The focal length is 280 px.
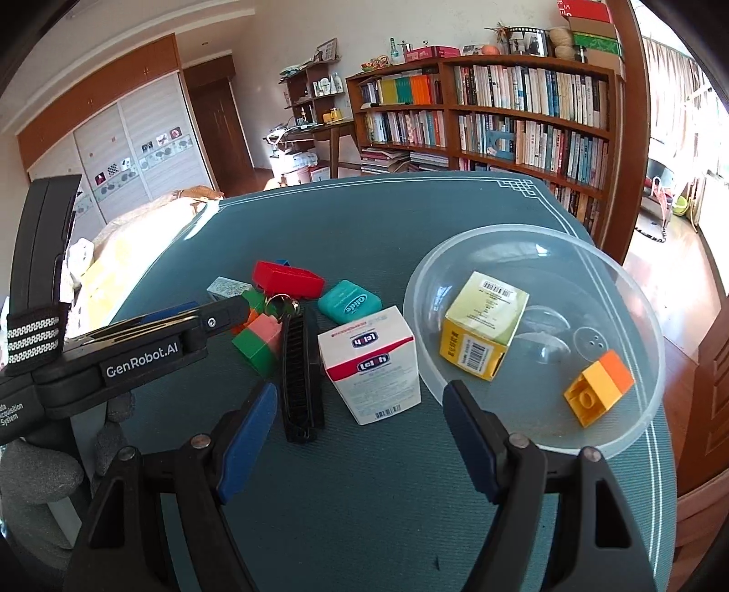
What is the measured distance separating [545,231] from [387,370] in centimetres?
21.7

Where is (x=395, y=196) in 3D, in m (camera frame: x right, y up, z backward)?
(0.059, 0.183, -0.419)

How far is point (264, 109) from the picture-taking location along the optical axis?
2.967m

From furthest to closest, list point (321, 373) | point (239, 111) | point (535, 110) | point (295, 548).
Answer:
point (239, 111)
point (535, 110)
point (321, 373)
point (295, 548)

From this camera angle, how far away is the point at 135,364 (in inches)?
3.14

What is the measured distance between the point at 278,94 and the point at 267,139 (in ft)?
3.538

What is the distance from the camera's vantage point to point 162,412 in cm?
20.7

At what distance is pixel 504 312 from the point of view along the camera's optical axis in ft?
0.517

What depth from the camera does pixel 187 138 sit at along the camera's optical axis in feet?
7.798

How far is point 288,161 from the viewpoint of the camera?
2.402 meters

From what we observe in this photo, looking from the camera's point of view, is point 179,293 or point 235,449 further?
point 179,293

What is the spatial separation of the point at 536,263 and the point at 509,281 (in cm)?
3.8

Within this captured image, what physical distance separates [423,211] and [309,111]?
2.398 meters

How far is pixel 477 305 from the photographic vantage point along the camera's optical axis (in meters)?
0.165

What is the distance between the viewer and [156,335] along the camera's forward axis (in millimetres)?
89

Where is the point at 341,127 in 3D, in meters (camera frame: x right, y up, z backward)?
(-0.121, 1.257, -1.615)

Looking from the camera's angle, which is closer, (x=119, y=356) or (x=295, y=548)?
(x=119, y=356)

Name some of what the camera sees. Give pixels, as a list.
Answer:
- clear bowl [638, 292]
